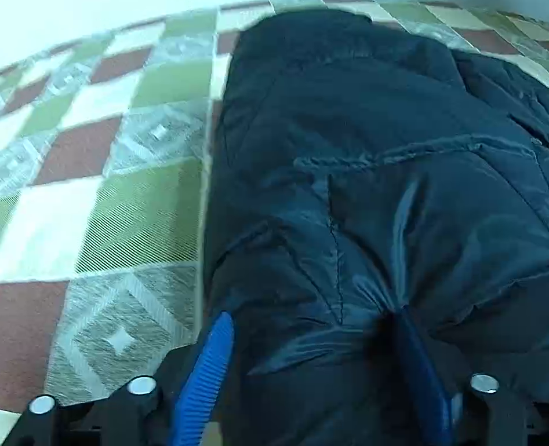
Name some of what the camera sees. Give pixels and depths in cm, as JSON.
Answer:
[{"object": "dark navy puffer jacket", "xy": [418, 201], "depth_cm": 12.0}, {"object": "checkered bedspread", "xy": [42, 224], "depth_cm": 25.9}]

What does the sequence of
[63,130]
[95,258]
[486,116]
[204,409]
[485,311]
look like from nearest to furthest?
[204,409]
[485,311]
[486,116]
[95,258]
[63,130]

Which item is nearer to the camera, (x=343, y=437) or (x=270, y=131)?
(x=343, y=437)

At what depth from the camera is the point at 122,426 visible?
0.059m

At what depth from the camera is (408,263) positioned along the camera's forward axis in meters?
0.112

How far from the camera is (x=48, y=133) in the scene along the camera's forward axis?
0.365 meters

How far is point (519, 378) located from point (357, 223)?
7.8cm

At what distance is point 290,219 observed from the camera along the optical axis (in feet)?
0.408

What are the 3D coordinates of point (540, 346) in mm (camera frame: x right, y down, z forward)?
(88, 42, 88)

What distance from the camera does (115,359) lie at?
7.00 inches

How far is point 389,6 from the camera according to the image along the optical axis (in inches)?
21.79

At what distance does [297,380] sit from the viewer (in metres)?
0.097

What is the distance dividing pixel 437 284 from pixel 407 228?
0.074ft

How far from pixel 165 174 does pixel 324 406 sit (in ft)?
0.775

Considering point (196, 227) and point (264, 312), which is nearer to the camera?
point (264, 312)

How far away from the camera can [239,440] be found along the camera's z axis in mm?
94

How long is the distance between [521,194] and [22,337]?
0.297m

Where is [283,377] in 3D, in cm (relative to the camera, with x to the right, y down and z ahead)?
(0.2, 4.6, 9.8)
